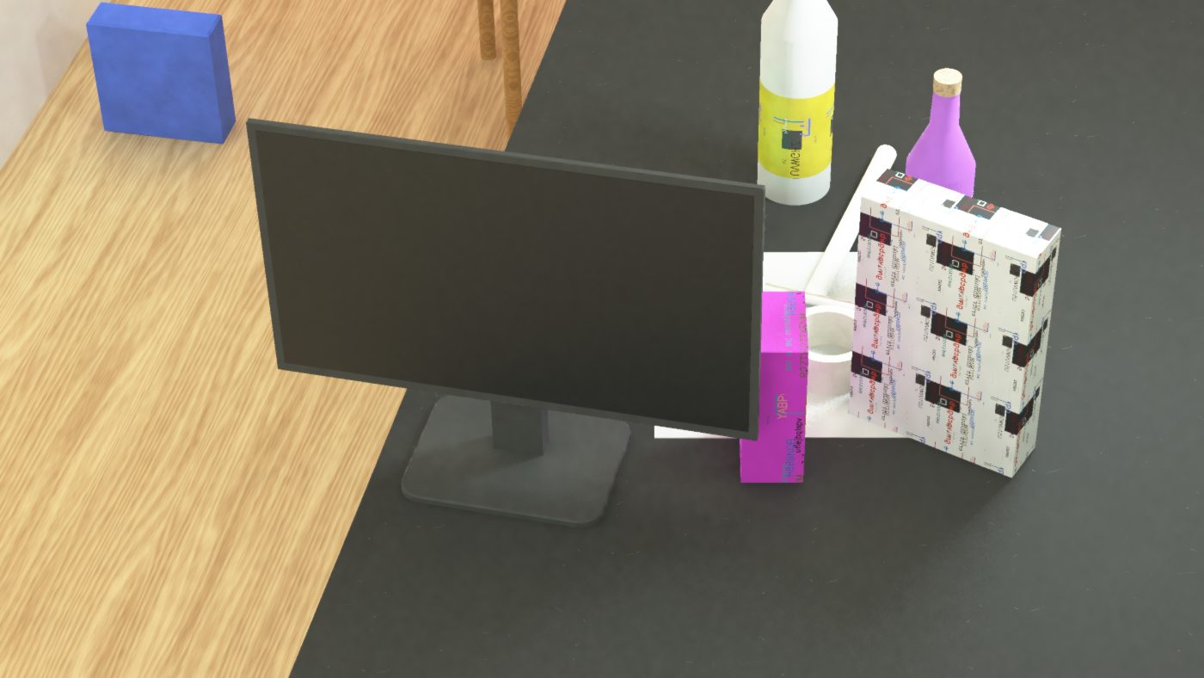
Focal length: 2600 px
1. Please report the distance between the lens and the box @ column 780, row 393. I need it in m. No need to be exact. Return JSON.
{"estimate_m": 2.7}
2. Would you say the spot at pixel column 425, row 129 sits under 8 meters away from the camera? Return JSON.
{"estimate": true}
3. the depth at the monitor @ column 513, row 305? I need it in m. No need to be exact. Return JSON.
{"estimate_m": 2.6}
